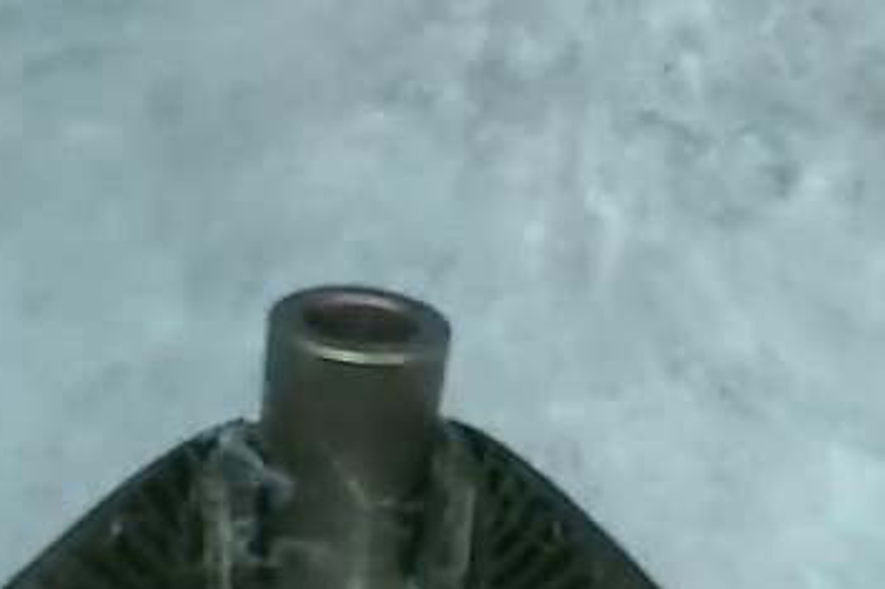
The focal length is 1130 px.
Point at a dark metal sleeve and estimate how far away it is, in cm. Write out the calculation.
Pixel: (352, 427)
Opposite edges: (272, 466), (426, 481)
Apparent size = sqrt((426 - 272)^2 + (481 - 466)^2) = 155 px
Physical size ≈ 1.5 cm
Distance from the camera = focal length * physical size / apparent size = 1130 * 1.5 / 155 = 10.9 cm
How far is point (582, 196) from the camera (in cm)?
14.7
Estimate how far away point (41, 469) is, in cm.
17.0
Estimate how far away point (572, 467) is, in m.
0.161
